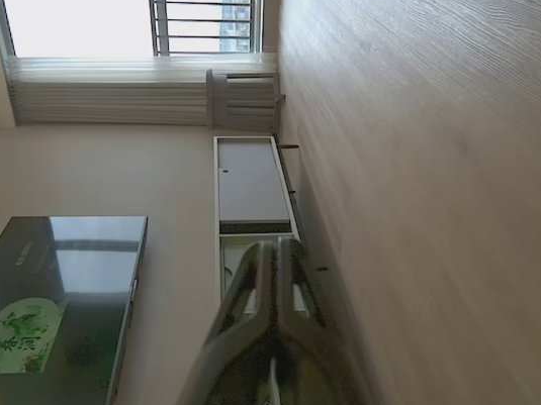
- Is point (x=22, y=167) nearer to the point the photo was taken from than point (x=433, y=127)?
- nope
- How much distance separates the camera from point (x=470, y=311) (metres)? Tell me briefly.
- 1.02m, roughly.
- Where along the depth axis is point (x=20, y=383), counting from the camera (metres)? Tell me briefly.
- Its depth is about 1.85m.
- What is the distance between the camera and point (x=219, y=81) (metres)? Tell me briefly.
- The depth is 3.52m.
